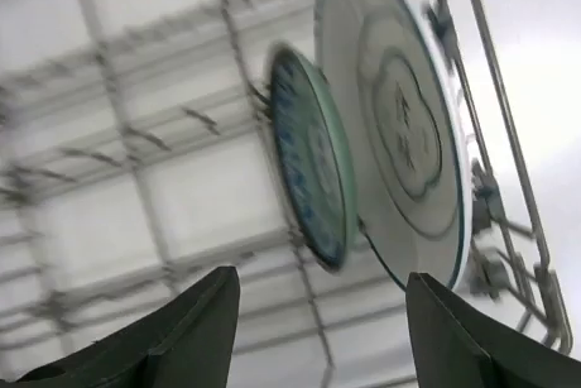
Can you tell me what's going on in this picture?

A wire dish rack stands on a white surface, holding a white plate with a dark rim and a smaller dish that is pale green on the outside. Two black gripper fingers reach in from the bottom of the view. Much of the rack on the left is empty and a bit blurry.

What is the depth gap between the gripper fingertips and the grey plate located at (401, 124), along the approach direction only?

Approximately 14.6 cm.

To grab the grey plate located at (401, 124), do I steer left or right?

Right.

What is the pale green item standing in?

It is standing in a metal wire rack, next to a larger white plate.

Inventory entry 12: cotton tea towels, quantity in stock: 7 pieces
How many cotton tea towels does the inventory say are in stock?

The inventory lists 7 pieces in stock.

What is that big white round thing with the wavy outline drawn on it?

It is a white plate with a decorative design in the middle.

